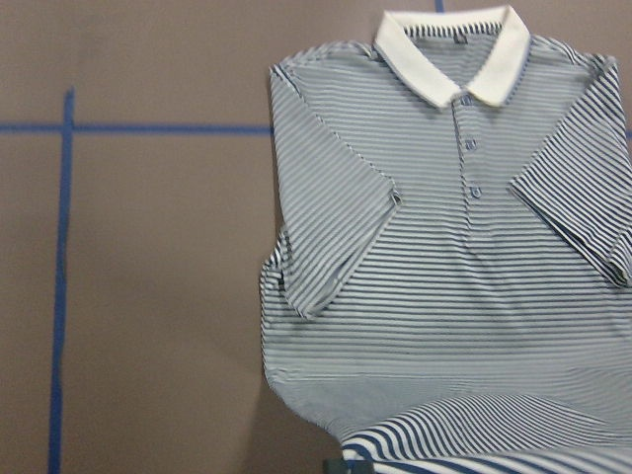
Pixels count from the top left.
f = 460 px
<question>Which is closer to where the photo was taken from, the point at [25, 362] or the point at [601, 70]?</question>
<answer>the point at [25, 362]</answer>
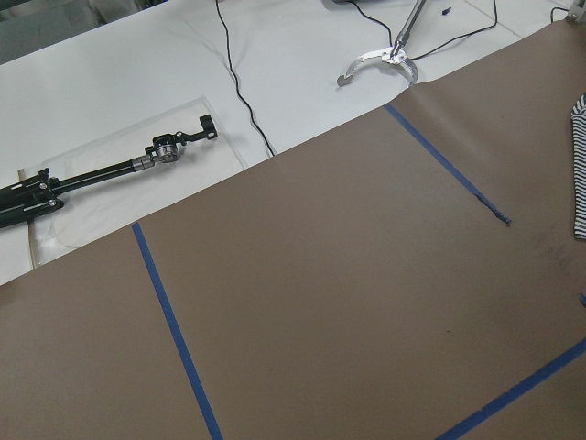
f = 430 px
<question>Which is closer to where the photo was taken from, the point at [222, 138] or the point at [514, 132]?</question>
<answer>the point at [514, 132]</answer>
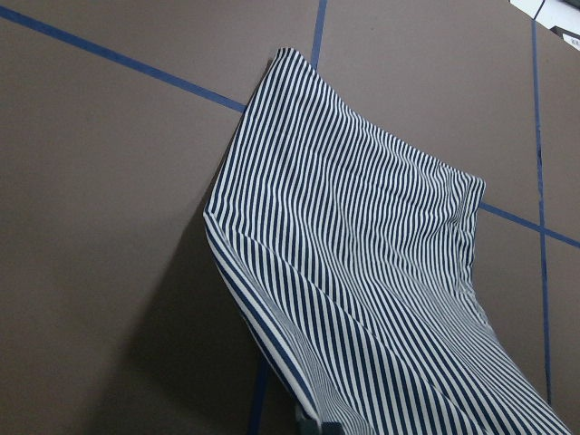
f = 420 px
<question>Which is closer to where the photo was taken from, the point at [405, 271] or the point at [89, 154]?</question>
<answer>the point at [89, 154]</answer>
